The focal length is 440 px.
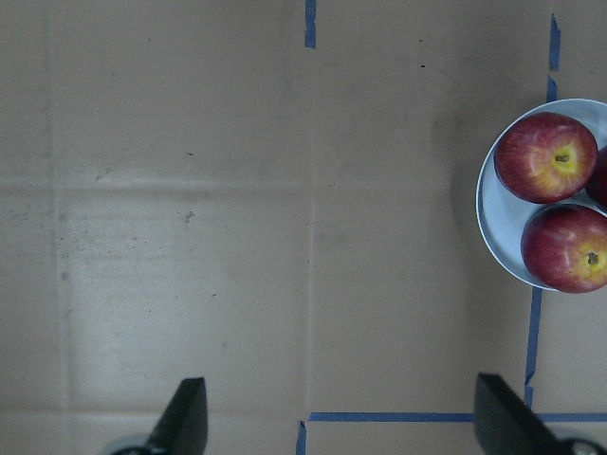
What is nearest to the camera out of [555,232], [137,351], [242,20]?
[555,232]

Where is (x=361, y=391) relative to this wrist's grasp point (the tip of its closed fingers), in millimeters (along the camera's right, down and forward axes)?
(47, 113, 297)

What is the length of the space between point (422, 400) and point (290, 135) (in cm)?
30.4

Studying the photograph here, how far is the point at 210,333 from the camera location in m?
0.45

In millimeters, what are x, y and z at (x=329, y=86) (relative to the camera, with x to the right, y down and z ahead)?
(23, -135, 424)

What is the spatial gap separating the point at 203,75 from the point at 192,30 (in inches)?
1.66

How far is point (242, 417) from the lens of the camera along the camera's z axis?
459 millimetres

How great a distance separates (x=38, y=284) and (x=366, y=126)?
36.2 cm

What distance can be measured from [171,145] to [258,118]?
3.48 inches

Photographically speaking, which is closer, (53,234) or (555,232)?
(555,232)

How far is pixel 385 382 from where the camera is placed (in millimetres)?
457

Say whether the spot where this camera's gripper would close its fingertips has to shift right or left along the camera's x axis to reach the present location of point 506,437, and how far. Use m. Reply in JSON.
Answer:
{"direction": "right", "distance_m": 0.044}

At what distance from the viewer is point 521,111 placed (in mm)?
428

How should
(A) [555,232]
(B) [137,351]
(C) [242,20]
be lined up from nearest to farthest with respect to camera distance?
(A) [555,232]
(C) [242,20]
(B) [137,351]

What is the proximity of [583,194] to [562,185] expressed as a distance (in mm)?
76

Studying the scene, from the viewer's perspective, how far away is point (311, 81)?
0.42 metres

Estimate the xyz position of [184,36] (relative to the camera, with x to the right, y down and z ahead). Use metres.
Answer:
(-0.114, -0.181, 0.417)

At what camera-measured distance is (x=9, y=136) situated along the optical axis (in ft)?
1.39

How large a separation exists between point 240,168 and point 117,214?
0.426 ft

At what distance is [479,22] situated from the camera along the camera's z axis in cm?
41.9

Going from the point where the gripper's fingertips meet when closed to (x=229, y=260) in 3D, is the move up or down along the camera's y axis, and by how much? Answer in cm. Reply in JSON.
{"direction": "up", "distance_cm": 2.5}

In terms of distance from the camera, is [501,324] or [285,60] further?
[501,324]

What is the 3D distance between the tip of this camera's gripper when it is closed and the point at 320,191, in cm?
29.0

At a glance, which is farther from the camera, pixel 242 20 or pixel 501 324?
pixel 501 324

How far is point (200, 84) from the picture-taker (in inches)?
16.61

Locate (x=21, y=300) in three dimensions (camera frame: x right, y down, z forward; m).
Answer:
(-0.286, 0.073, 0.442)

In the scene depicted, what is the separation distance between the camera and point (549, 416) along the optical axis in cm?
46.3
